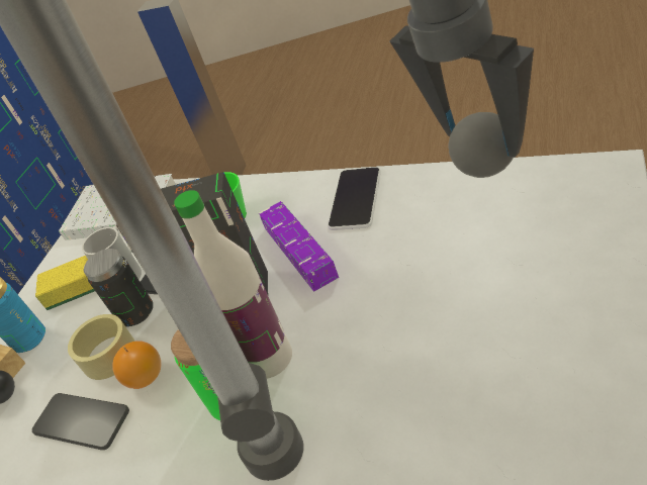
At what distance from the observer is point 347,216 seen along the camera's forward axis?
1.070 meters

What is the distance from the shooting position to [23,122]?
80.70 inches

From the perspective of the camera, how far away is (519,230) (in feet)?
3.152

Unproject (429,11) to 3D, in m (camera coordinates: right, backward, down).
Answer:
(0.073, -0.443, -0.160)

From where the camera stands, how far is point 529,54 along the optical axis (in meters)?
0.446

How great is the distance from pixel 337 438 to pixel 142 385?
0.299 metres

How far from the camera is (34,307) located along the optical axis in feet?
3.663

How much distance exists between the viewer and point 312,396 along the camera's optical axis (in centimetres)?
83.5

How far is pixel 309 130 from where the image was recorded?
278.3 centimetres

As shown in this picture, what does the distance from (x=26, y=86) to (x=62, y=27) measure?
1898 mm

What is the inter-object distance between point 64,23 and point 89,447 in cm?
64.5

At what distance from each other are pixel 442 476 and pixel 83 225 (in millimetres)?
847

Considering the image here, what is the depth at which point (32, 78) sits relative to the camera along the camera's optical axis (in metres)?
0.419

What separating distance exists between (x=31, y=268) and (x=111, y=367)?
4.333 ft

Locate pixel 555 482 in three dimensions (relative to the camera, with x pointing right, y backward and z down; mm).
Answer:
(245, -684, 254)

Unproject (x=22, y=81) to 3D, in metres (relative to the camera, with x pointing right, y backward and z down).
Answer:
(-1.007, -2.048, -0.540)

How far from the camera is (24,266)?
204.5 centimetres

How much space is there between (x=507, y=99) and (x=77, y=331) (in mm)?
759
